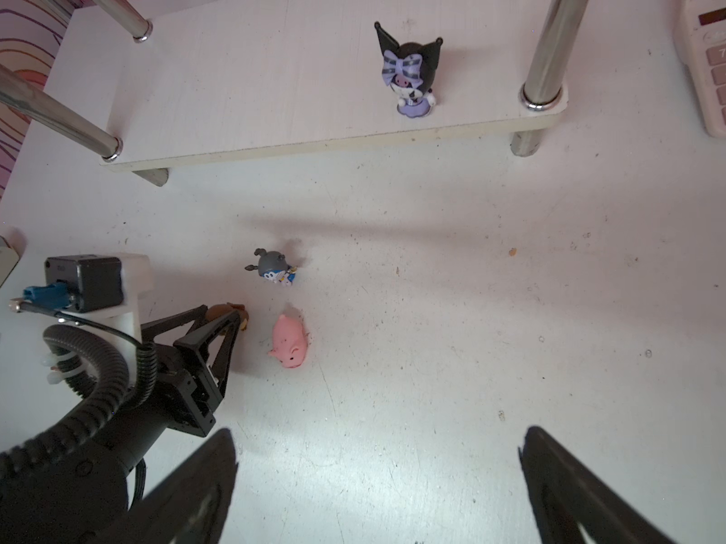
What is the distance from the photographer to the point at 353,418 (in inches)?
11.65

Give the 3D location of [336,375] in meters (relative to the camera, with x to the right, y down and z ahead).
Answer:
(-0.026, 0.097, 0.310)

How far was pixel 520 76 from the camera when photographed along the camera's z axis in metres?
0.25

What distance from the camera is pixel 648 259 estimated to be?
253 millimetres

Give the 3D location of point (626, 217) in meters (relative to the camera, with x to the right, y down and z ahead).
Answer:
(0.238, -0.046, 0.264)

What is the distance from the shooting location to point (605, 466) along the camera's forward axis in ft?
0.76

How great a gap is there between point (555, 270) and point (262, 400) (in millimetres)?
314

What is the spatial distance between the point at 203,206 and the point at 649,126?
1.631 ft

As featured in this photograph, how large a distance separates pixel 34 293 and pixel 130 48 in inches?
14.79

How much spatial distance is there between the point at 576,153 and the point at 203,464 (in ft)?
1.18

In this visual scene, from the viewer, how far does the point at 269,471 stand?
309 mm

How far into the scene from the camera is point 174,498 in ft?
0.23

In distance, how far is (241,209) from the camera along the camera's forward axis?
39.0 cm

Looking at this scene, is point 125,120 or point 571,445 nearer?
point 571,445

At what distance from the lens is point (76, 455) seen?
15.9 cm

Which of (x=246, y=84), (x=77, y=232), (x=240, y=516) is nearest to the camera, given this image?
(x=240, y=516)

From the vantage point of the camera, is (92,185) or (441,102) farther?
(92,185)

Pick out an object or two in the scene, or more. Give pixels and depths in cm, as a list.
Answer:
- dark horned figurine (409, 65): 21.9 cm
